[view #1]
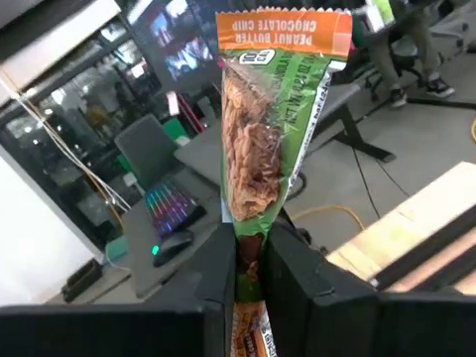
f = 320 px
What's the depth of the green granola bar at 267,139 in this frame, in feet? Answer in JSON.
{"value_ft": 0.3}

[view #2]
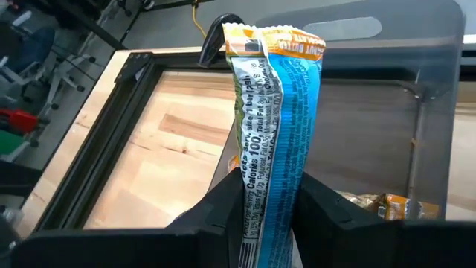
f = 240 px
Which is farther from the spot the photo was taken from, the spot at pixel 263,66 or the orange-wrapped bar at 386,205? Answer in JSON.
{"value": "orange-wrapped bar at 386,205"}

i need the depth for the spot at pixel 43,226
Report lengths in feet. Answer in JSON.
{"value_ft": 1.1}

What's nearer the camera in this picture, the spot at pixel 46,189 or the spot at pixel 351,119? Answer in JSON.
{"value": "spot at pixel 351,119"}

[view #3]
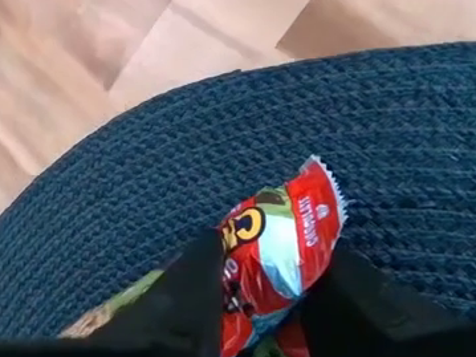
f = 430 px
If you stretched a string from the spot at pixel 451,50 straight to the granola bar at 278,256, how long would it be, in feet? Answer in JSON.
{"value_ft": 0.2}

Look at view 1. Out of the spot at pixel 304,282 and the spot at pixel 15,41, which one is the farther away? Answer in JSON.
{"value": "spot at pixel 15,41"}

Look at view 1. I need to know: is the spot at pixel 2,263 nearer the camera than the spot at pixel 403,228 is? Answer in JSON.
{"value": false}

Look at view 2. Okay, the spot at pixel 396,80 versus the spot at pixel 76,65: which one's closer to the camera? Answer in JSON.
{"value": "spot at pixel 396,80"}

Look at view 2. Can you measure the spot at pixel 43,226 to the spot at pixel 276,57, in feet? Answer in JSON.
{"value_ft": 1.3}

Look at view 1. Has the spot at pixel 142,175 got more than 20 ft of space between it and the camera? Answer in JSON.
{"value": false}

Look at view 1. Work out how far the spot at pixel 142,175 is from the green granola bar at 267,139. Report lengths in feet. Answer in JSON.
{"value_ft": 9.4}

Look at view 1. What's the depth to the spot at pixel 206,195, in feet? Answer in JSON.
{"value_ft": 3.3}

